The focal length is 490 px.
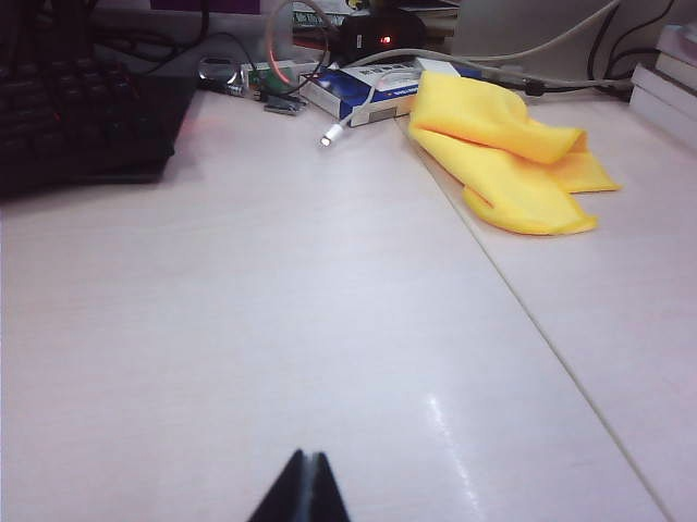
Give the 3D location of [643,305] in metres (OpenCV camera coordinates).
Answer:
(0.192, 0.029, 0.334)

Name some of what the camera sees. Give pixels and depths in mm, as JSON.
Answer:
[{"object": "white plug", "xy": [333, 135], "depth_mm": 464}, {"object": "small blue-white box", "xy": [365, 89], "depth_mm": 536}, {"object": "rag", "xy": [502, 163], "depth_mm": 433}]

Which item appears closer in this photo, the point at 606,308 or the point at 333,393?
the point at 333,393

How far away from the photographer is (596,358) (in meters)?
0.292

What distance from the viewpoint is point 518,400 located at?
0.264 m

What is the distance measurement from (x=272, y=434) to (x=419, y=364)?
89 mm

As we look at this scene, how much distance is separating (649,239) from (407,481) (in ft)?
0.974

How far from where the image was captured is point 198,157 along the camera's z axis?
17.12 inches

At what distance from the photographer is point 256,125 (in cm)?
49.6

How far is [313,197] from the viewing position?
402 mm

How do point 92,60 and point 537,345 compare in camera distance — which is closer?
point 537,345

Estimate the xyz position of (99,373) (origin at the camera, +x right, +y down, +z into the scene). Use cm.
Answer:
(-13.2, 5.7, 25.4)

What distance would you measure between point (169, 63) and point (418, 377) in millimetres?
451

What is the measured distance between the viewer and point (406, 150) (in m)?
0.482

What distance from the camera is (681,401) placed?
0.895ft

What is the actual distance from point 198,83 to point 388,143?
0.229 meters

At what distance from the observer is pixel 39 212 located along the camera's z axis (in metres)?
0.351

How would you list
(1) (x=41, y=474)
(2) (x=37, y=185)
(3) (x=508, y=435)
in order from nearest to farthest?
(1) (x=41, y=474) < (3) (x=508, y=435) < (2) (x=37, y=185)
